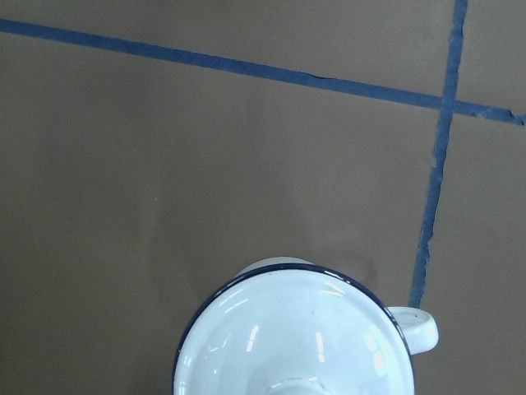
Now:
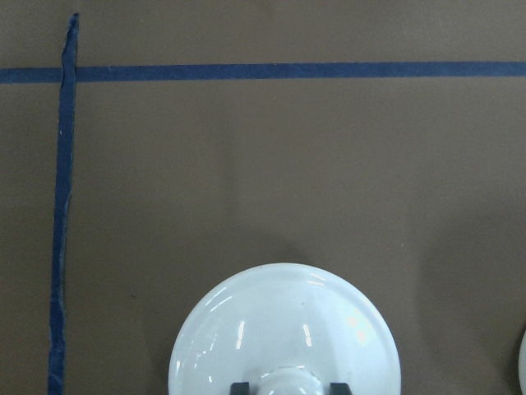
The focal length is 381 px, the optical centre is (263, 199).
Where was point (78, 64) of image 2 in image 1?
out of view
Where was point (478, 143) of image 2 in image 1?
[233, 130]
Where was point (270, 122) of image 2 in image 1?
[72, 80]
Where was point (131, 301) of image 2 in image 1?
out of view
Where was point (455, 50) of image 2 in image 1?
[235, 50]
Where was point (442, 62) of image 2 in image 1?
[221, 58]
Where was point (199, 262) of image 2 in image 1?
out of view
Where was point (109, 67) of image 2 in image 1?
out of view
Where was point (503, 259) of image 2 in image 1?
[229, 225]
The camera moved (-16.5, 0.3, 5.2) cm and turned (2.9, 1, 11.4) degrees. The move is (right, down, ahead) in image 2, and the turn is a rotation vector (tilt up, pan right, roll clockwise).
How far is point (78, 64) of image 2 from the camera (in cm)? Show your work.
In image 1: out of view, so can't triangulate
Estimated depth: about 23.6 cm
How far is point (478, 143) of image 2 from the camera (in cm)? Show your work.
In image 1: (233, 130)
Lens distortion: small
Without the rotation = (233, 130) rotated by (-2.9, -1, -11.4) degrees = (216, 157)
Parallax in x = 216 - 478 = -262 px
Pixels from centre = 216 - 263 = -47 px
Depth = (focal length * move right - pixels from centre * move ahead) / parallax = (381 * (-16.5) - (-47) * 5.2) / (-262) = (-6286.5 - (-244.4)) / (-262) = -6042.1 / (-262) = 23.1 cm
